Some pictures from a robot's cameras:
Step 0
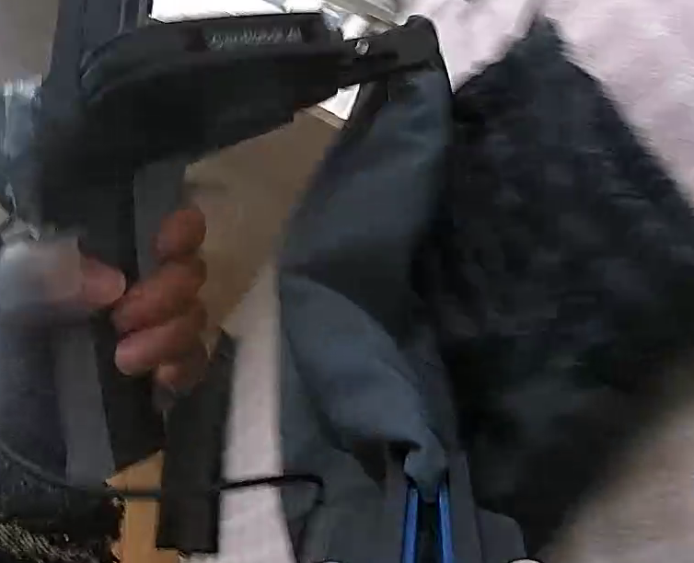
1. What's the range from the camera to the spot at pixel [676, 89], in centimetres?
Approximately 17.4cm
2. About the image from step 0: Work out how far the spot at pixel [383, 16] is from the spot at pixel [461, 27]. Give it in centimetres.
Approximately 17.4cm
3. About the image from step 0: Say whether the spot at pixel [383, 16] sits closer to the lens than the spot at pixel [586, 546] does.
No
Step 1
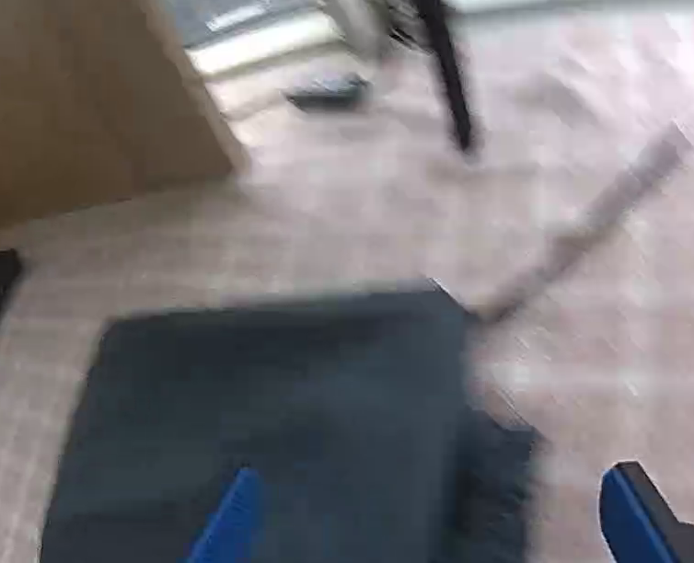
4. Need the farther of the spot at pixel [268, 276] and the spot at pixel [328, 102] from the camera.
The spot at pixel [328, 102]
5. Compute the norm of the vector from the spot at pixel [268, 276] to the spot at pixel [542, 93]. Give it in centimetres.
Approximately 19.9cm
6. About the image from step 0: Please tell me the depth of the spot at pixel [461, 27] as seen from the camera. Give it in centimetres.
Approximately 35.6cm
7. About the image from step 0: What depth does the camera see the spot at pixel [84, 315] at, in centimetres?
Approximately 14.9cm
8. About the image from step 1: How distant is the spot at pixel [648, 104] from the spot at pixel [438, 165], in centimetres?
Approximately 12.7cm
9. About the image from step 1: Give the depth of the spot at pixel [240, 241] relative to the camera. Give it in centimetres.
Approximately 37.2cm
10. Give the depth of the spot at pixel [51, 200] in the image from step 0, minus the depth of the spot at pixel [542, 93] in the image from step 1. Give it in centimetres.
-17.5cm
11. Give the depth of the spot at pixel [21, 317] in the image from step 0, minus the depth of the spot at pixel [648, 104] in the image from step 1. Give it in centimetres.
-13.4cm
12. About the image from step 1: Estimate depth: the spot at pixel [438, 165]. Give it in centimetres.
Approximately 32.3cm
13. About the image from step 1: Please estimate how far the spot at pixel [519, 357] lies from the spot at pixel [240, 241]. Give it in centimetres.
Approximately 20.8cm
